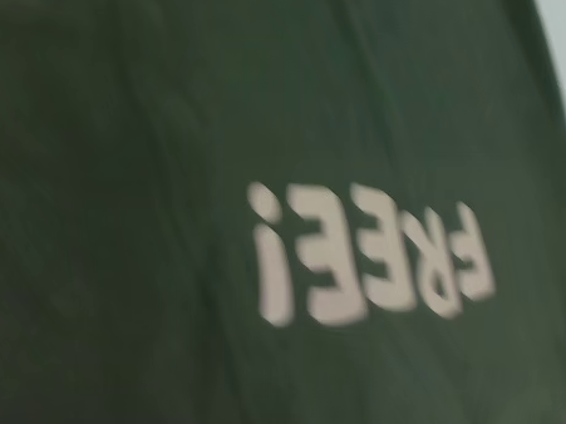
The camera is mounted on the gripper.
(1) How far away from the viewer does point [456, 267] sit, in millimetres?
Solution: 363 millimetres.
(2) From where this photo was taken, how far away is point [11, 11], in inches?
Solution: 8.2 inches.
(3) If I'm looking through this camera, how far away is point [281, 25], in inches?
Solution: 12.2 inches.
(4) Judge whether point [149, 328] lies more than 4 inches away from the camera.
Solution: Yep.
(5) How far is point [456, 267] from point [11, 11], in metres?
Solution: 0.233 metres.
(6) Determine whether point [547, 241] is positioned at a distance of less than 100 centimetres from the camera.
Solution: Yep.
